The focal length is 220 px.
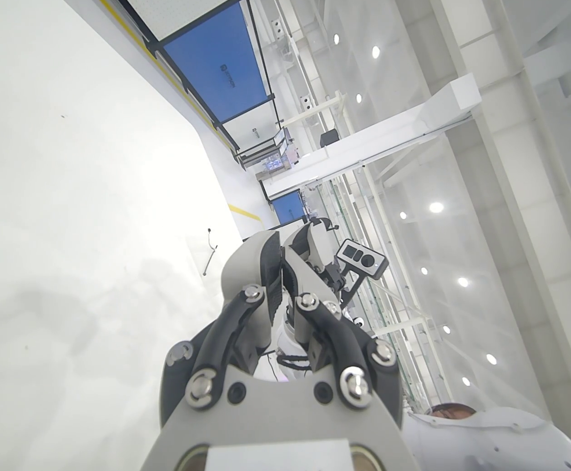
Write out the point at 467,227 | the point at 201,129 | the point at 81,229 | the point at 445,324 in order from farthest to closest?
the point at 445,324
the point at 467,227
the point at 201,129
the point at 81,229

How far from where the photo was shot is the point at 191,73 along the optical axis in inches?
93.80

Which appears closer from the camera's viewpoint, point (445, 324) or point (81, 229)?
point (81, 229)

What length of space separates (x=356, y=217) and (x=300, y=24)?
15.036ft

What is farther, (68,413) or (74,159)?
(74,159)

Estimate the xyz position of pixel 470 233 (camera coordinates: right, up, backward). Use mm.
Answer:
(2833, 27, -3178)

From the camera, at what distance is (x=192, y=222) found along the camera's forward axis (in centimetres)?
40.2

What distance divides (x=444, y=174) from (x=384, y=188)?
148.0 centimetres

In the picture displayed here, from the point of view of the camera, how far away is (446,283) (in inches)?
150.65

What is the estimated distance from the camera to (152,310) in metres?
0.232

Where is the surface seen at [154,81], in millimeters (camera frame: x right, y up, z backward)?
(-1164, 1365, -1867)

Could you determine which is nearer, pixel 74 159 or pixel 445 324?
pixel 74 159

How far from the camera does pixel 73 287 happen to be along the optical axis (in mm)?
169

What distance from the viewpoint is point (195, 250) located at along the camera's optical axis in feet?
1.223

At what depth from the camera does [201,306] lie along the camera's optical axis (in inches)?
12.54

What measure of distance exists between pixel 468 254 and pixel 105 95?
4.395 metres

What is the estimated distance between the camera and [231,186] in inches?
113.80

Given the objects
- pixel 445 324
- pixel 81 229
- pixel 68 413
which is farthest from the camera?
pixel 445 324

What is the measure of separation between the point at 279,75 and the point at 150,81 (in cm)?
394.8

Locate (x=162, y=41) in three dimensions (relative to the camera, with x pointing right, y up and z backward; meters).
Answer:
(-1.176, 1.836, -2.010)

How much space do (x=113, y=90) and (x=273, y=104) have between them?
3.389 meters

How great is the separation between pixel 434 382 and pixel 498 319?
2.500m

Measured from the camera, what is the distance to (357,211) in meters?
5.427
